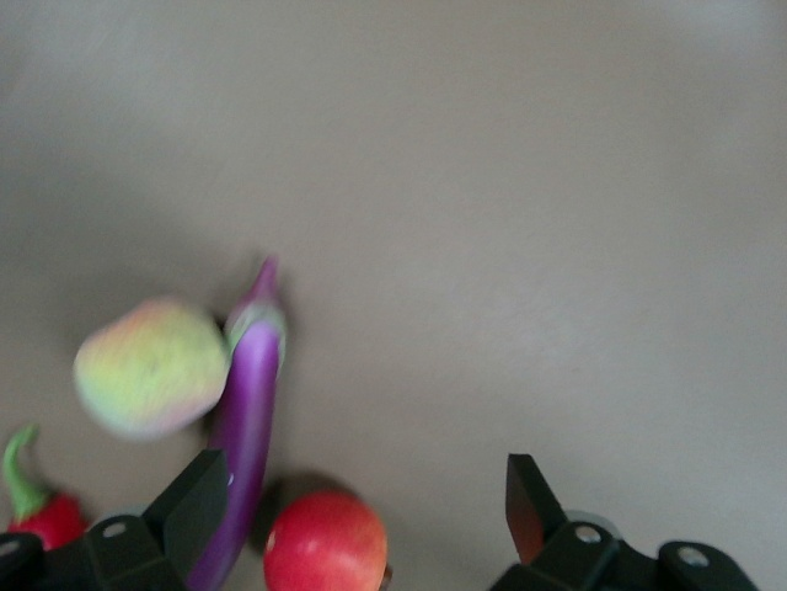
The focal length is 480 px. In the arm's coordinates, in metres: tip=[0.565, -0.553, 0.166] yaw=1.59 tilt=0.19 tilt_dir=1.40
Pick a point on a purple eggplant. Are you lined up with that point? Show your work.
Purple eggplant: at (255, 329)
Spot straight below the gripper: (337, 361)
Offset right in the picture ≈ -0.050 m
Offset up in the picture ≈ 0.031 m
Picture right, in the arm's axes = (cos(yaw), sin(yaw)) = (cos(1.59), sin(1.59)) = (-0.019, 1.000)
Picture up, in the arm's axes = (-sin(yaw), cos(yaw)) = (-1.000, -0.019)
Move = offset right · picture right + offset up · picture up = -0.050 · (-0.019, 1.000) + 0.031 · (-1.000, -0.019) = (-0.030, -0.051) m
Target = tip + move = (0.565, -0.553) + (-0.030, -0.051) = (0.535, -0.604) m
Distance to move = √((-0.030)² + (-0.051)²) = 0.059 m
Lined up (within 0.02 m)? 0.059 ≥ 0.02, so no
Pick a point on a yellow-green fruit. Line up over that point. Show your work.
Yellow-green fruit: at (151, 369)
Spot straight below the gripper: (337, 361)
Offset right in the picture ≈ -0.099 m
Offset up in the picture ≈ 0.019 m
Picture right, in the arm's axes = (cos(yaw), sin(yaw)) = (cos(1.59), sin(1.59)) = (-0.019, 1.000)
Picture up, in the arm's axes = (-sin(yaw), cos(yaw)) = (-1.000, -0.019)
Move = offset right · picture right + offset up · picture up = -0.099 · (-0.019, 1.000) + 0.019 · (-1.000, -0.019) = (-0.017, -0.099) m
Target = tip + move = (0.565, -0.553) + (-0.017, -0.099) = (0.548, -0.652) m
Distance to move = √((-0.017)² + (-0.099)²) = 0.100 m
Lined up before the move (within 0.02 m)? 0.100 ≥ 0.02, so no
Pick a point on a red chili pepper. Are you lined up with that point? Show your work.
Red chili pepper: at (47, 514)
Spot straight below the gripper: (337, 361)
Offset right in the picture ≈ -0.184 m
Offset up in the picture ≈ -0.080 m
Picture right, in the arm's axes = (cos(yaw), sin(yaw)) = (cos(1.59), sin(1.59)) = (-0.019, 1.000)
Picture up, in the arm's axes = (-sin(yaw), cos(yaw)) = (-1.000, -0.019)
Move = offset right · picture right + offset up · picture up = -0.184 · (-0.019, 1.000) + (-0.080) · (-1.000, -0.019) = (0.083, -0.182) m
Target = tip + move = (0.565, -0.553) + (0.083, -0.182) = (0.648, -0.735) m
Distance to move = √(0.083² + (-0.182)²) = 0.200 m
Lined up (within 0.02 m)? 0.200 ≥ 0.02, so no
